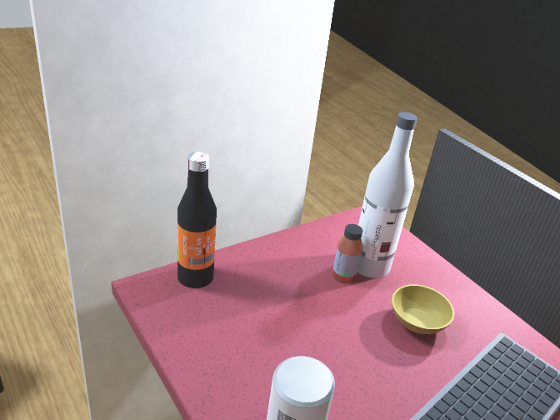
Q1. From where this photo was taken, how far away is the bowl seen at column 422, row 309? Round it. Say it as you would aloud.
A1. Ninety-one centimetres

Q2. Could you check if the bottle seen at column 197, row 226 is closer to the camera than 30 centimetres? Return a boolean.
A2. False

Q3. If I'm looking through this camera, how far away is the surface at column 184, row 247? Round it. Say it as you would aloud.
A3. Eighty-seven centimetres

Q4. Tell me the distance from the viewpoint to the surface at column 490, row 412. Round it. Say it as you would aloud.
A4. Seventy-four centimetres

Q5. Estimate depth: the surface at column 342, row 225. Round it. Say it as you would aloud.
A5. One hundred ten centimetres

Q6. quick q: the surface at column 277, row 408 under 100 centimetres from the cam? Return a boolean.
A6. True

Q7. What distance separates the bottle seen at column 197, row 226 from the surface at column 522, row 307? Round it. Say it as you would aloud.
A7. Seventy-two centimetres

Q8. The surface at column 112, row 175 vs the surface at column 321, row 397: is the first one nearer the camera? Return a boolean.
A8. False

